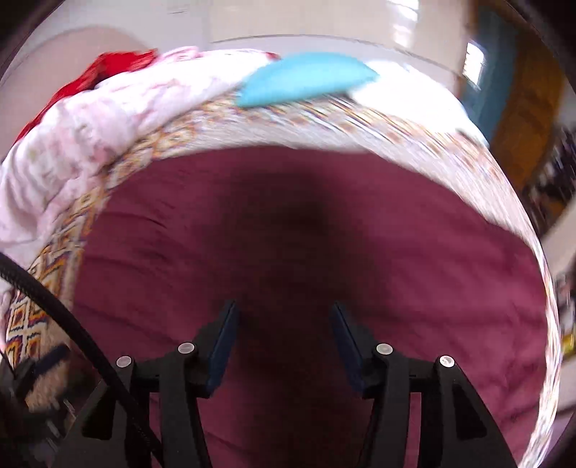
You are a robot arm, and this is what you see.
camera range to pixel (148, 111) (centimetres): 45.3
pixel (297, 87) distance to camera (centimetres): 51.4
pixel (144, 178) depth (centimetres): 20.5
